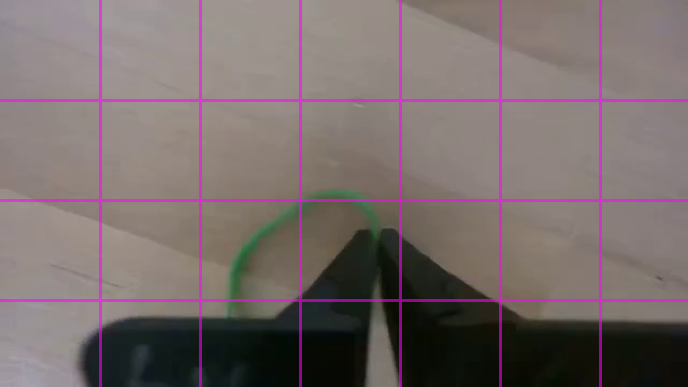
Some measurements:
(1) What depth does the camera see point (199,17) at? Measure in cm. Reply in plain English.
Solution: I'd say 9.4 centimeters.
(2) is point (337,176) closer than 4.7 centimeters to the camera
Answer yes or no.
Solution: no
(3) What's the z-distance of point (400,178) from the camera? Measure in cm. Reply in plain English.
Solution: I'd estimate 10.0 centimeters.
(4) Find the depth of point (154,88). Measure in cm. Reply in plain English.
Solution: 9.6 centimeters, roughly.
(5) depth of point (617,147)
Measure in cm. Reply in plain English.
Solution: 10.0 centimeters, roughly.
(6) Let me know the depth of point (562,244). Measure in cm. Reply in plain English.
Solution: The camera is 10.3 centimeters from point (562,244).
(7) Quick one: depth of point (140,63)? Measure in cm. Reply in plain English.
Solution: Its depth is about 9.5 centimeters.
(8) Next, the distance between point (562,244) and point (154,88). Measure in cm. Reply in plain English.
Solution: I get 12.6 centimeters.
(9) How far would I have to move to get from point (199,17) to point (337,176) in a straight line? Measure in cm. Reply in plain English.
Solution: Looks like 5.7 centimeters.
